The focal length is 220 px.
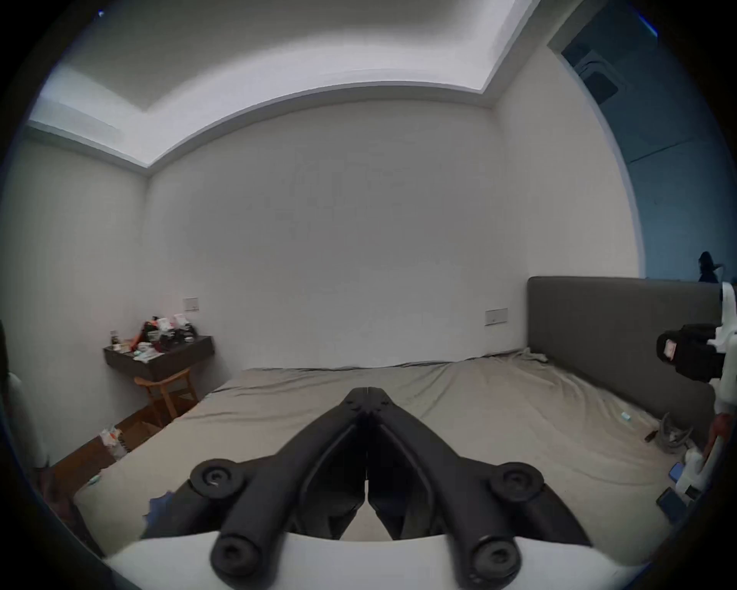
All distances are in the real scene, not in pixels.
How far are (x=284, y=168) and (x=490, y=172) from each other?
1.413 meters

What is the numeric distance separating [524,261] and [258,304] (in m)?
1.824

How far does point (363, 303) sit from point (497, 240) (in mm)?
965

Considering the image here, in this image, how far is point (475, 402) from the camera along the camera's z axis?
0.807m

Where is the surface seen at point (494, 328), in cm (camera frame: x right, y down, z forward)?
(83.1, 21.7, 129.1)

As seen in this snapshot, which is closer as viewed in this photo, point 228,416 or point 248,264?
point 228,416

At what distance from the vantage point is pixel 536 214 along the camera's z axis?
1079 mm

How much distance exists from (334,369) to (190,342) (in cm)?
104.3

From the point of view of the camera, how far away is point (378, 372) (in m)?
1.252

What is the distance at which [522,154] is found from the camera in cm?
103.2

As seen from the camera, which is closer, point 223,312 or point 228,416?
point 228,416

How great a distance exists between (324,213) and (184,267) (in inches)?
48.55

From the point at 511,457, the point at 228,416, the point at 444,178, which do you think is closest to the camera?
the point at 511,457

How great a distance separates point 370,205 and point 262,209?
72.5 cm

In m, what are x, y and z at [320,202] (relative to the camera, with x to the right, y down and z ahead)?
(-0.301, -0.585, 1.266)

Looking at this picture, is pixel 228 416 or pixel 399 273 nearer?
pixel 228 416

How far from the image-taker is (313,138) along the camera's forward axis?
1225 mm

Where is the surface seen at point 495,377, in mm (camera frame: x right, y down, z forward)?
(674, 431, 988)

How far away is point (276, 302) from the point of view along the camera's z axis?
1.328 meters

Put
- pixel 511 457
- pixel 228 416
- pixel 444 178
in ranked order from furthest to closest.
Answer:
pixel 444 178 > pixel 228 416 > pixel 511 457

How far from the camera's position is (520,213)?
1218 millimetres

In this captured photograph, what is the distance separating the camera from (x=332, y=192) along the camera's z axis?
1.259 meters

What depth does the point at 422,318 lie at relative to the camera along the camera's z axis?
1303 millimetres
